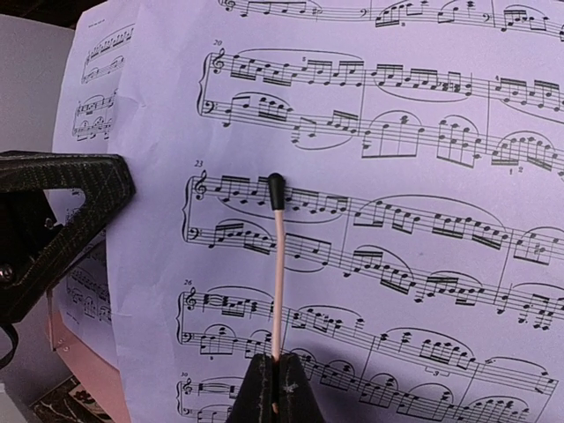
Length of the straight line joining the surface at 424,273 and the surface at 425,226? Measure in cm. 1.5 cm.
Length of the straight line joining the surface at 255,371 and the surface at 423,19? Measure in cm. 12.6 cm.
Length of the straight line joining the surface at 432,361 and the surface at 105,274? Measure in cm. 19.7 cm.
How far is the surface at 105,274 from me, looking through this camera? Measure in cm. 18.4 cm.
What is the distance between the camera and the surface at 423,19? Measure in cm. 8.1 cm.
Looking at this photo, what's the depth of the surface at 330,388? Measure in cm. 10.0 cm.
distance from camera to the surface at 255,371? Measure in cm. 7.9 cm.
